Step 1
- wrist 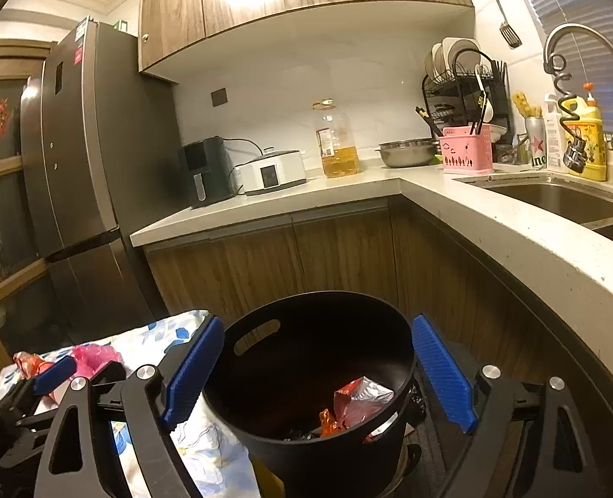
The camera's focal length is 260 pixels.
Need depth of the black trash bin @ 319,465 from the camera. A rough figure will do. 0.16 m, roughly.
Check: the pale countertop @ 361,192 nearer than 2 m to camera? yes
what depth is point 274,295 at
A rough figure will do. Point 274,295 sits about 0.88 m away.
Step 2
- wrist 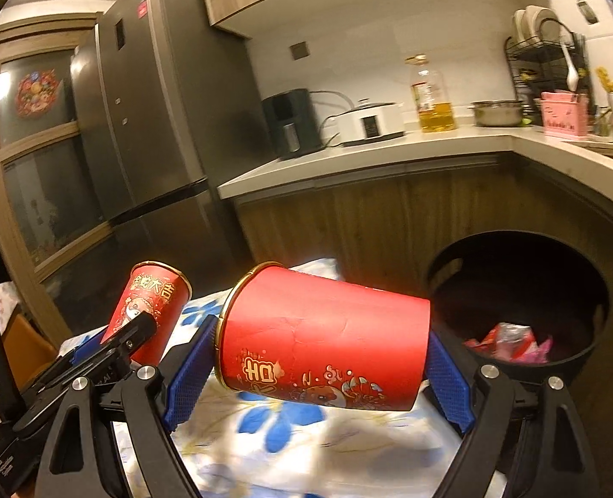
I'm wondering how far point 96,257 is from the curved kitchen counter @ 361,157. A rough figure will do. Somewhere around 1.32 m.
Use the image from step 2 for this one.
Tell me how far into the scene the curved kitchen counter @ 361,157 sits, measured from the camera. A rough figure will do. Looks like 0.71 m.
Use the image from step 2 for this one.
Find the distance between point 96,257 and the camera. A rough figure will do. It's roughly 1.04 m from the lens.
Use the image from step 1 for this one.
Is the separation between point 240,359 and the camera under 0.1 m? no
